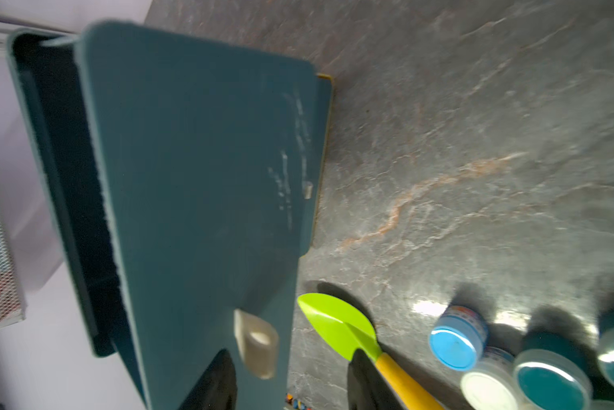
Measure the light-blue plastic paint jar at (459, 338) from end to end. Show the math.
Actual size ≈ 4.4 cm
Edges: (443, 363), (476, 313)
Size in pixels = √((476 − 443)² + (363 − 313)²) = 60 px
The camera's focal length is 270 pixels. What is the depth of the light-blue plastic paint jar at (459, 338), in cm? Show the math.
Depth = focal length × actual size / size in pixels = 270 × 4.4 / 60 = 19.8 cm
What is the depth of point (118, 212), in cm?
6.4
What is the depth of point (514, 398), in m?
0.18
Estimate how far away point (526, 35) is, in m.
0.16
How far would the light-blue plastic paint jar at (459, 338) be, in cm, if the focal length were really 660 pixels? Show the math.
Depth = focal length × actual size / size in pixels = 660 × 4.4 / 60 = 48.4 cm
